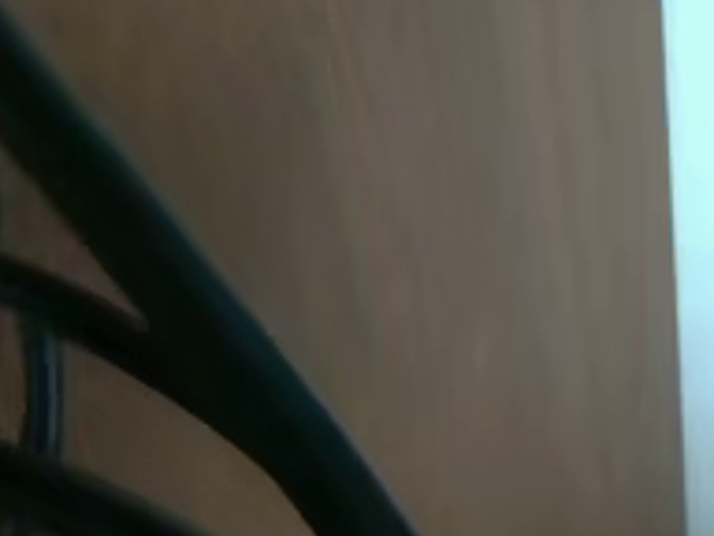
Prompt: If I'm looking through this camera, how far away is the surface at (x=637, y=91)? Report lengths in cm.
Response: roughly 57.7 cm

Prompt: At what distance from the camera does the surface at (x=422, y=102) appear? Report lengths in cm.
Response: roughly 42.0 cm

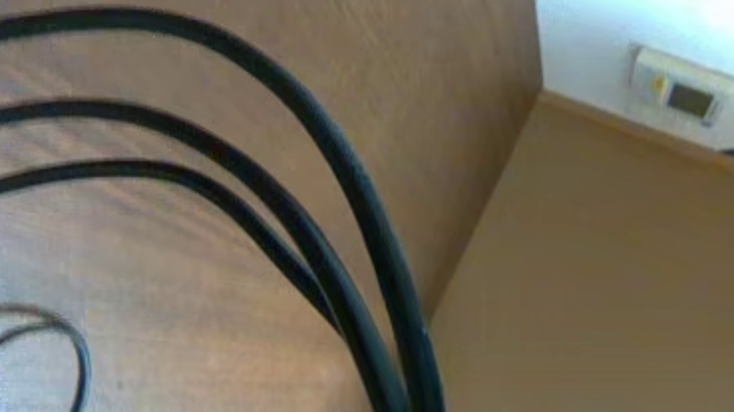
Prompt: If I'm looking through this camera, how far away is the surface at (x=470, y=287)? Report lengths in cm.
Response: roughly 96.7 cm

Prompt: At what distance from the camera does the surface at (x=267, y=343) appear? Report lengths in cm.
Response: roughly 52.6 cm

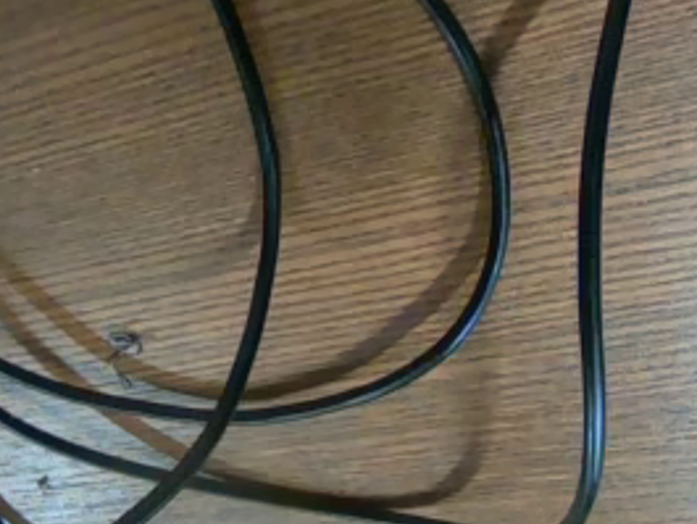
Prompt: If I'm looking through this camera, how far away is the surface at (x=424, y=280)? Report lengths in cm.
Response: roughly 17.1 cm

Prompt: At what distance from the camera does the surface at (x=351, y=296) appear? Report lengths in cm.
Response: roughly 17.6 cm

